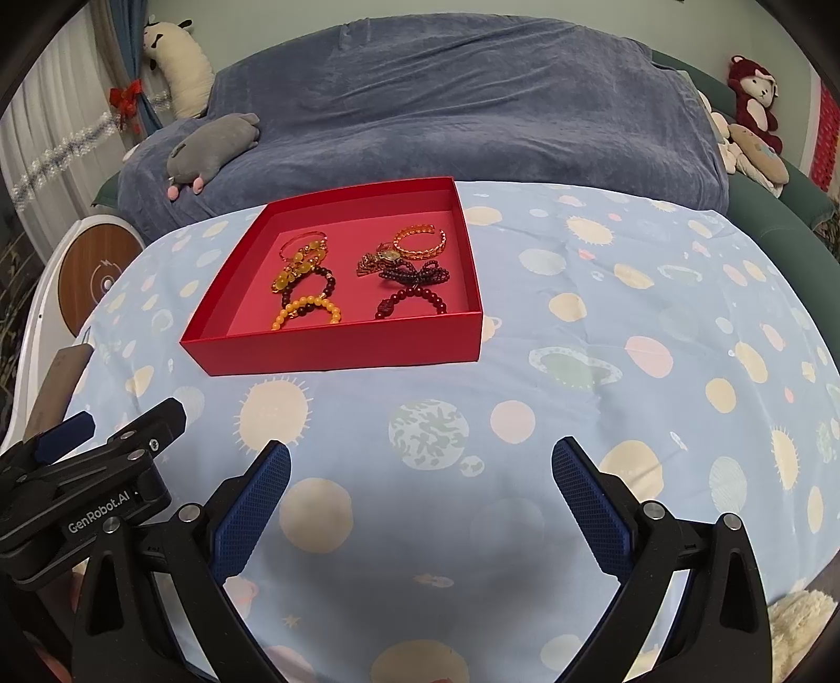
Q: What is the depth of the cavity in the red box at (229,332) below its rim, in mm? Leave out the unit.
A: 47
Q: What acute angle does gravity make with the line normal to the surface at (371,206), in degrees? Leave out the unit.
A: 85
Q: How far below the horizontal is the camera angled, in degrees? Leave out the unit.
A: 49
